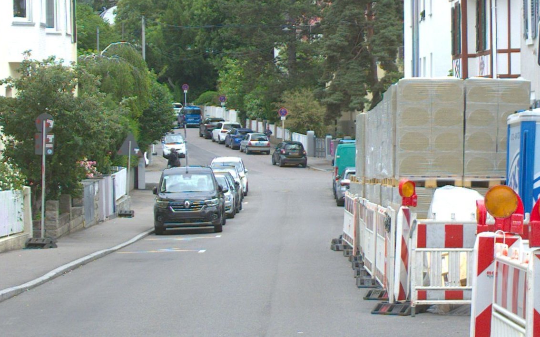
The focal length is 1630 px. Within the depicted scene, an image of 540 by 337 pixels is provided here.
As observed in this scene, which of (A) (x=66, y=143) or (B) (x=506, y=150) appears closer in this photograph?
(B) (x=506, y=150)

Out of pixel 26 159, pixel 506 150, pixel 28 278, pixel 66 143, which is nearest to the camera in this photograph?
pixel 506 150

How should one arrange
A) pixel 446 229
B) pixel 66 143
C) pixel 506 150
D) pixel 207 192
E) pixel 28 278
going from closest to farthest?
pixel 446 229 < pixel 506 150 < pixel 28 278 < pixel 66 143 < pixel 207 192

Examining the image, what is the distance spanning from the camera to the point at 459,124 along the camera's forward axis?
20348 mm

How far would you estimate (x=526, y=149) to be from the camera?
1848 centimetres

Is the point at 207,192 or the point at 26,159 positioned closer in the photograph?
the point at 26,159

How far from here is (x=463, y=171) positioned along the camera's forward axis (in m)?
20.4

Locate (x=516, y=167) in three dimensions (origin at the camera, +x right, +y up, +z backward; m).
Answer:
(3.08, 0.02, -20.32)

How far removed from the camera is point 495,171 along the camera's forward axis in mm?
20315

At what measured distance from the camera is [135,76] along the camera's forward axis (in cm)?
6780

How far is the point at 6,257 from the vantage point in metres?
30.6

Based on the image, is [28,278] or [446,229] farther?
[28,278]

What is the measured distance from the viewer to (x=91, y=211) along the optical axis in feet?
142

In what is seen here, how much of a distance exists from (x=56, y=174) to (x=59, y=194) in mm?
465

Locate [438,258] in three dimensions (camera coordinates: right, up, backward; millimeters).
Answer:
(2109, -1124, -20390)

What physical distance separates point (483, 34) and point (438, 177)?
31.0 meters

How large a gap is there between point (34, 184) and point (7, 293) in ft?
45.0

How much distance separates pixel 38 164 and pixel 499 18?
1536 cm

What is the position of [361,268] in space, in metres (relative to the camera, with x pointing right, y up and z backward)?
(1.50, -1.64, -26.65)

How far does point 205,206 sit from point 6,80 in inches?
241

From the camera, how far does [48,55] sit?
45.3m

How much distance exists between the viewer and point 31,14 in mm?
45155

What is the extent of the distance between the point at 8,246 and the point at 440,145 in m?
13.3
